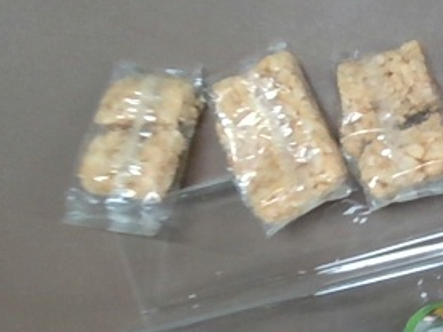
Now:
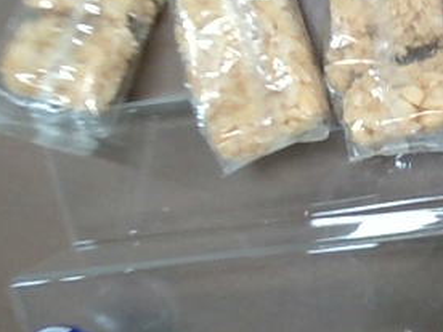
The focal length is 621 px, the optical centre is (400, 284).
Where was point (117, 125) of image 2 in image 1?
[174, 209]
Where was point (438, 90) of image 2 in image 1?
[435, 145]
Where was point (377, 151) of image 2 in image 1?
[392, 200]
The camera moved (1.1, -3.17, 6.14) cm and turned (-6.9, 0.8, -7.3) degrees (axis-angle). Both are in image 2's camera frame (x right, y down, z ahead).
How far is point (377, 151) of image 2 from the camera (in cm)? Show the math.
In image 1: (392, 200)
Lens distortion: small
Without the rotation = (392, 200) rotated by (6.9, -0.8, 7.3) degrees = (399, 121)
Disparity in y = 121 - 151 = -30 px
Pixels from centre = 121 - 284 = -163 px
Depth = (focal length * move down - pixels from centre * move ahead) / disparity = (621 * (-3.17) - (-163) * 6.14) / (-30) = (-1968.57 - (-1000.82)) / (-30) = -967.75 / (-30) = 32.3 cm
